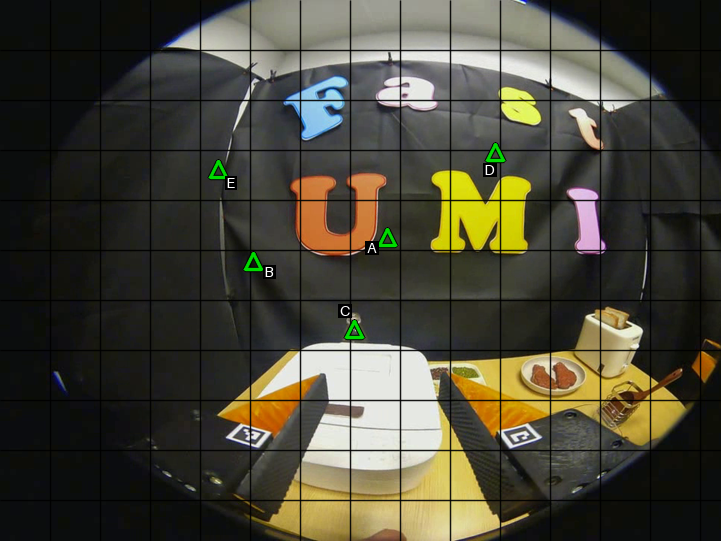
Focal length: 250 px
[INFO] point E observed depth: 25.8 inches
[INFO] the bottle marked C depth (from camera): 18.8 inches
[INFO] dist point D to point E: 36.9 inches
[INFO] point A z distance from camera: 27.7 inches
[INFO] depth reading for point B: 29.7 inches
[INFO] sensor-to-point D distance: 24.1 inches
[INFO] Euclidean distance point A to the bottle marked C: 13.7 inches
